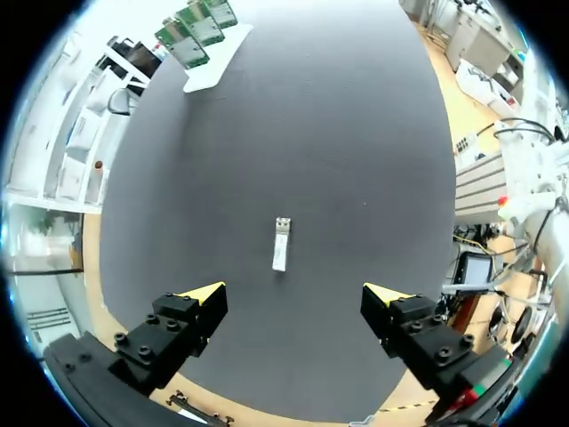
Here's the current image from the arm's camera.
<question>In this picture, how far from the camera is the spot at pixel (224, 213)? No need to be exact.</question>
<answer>~21 cm</answer>
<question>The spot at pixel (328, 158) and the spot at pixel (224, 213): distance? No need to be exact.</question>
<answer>~14 cm</answer>
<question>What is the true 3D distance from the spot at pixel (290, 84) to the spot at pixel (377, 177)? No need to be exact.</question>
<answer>~18 cm</answer>
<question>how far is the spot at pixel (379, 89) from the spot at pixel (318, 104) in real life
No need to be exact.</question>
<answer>~10 cm</answer>
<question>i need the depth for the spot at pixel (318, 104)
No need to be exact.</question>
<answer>~21 cm</answer>
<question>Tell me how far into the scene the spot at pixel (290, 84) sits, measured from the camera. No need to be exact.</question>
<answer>~22 cm</answer>
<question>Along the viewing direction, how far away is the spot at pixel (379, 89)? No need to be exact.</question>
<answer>~20 cm</answer>
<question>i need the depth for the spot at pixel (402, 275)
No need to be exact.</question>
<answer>~17 cm</answer>
